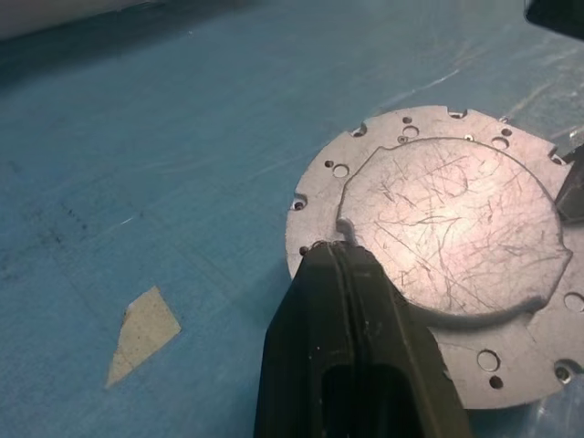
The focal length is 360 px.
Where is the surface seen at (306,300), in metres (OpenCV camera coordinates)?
(0.003, 0.016, 0.070)

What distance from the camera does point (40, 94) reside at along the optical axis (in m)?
0.276

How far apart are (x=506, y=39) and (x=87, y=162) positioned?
330mm

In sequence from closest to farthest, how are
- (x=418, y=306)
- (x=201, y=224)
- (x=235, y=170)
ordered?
1. (x=418, y=306)
2. (x=201, y=224)
3. (x=235, y=170)

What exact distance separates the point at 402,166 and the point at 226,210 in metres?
0.086

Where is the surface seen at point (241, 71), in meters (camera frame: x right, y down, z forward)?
(-0.039, -0.117, 0.279)

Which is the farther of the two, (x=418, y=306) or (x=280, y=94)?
(x=280, y=94)

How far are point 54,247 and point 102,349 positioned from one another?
6.5cm

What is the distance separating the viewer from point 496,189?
11.2cm

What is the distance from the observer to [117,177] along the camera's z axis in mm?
196

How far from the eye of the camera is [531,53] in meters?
0.271

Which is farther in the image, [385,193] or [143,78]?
[143,78]

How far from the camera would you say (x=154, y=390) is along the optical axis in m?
0.116

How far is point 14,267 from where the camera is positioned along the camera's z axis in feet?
0.515

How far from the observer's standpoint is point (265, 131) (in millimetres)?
217

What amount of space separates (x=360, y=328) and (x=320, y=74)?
0.796 ft

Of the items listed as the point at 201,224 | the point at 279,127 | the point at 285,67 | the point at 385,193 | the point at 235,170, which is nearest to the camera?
the point at 385,193

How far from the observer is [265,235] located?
15.9cm

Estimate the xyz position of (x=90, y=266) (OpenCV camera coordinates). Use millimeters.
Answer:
(-87, 20, 154)

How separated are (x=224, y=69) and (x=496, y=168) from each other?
0.230 m

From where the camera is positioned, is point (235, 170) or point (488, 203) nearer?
point (488, 203)

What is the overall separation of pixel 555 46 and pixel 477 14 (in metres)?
0.091

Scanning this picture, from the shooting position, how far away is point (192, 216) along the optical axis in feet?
0.559
